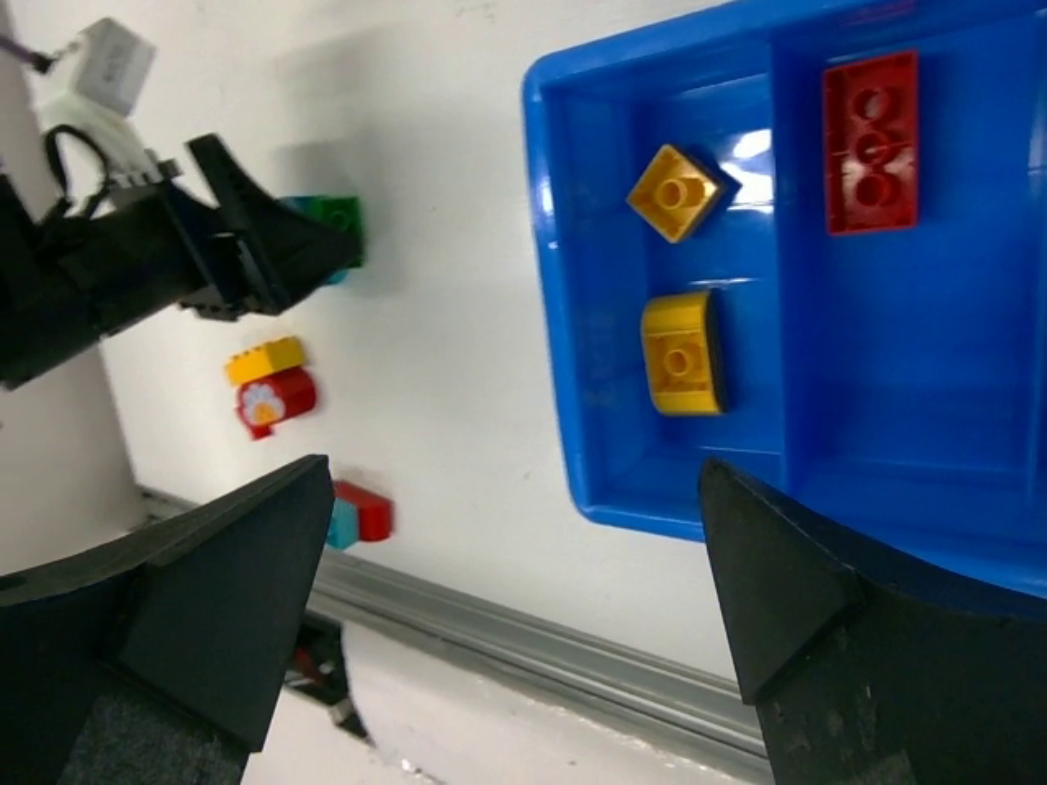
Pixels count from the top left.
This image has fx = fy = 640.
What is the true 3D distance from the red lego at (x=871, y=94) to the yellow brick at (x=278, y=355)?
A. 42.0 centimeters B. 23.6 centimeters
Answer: A
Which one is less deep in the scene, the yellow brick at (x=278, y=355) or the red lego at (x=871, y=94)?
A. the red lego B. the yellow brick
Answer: A
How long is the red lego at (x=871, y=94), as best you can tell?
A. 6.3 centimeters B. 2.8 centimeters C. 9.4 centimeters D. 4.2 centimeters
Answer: A
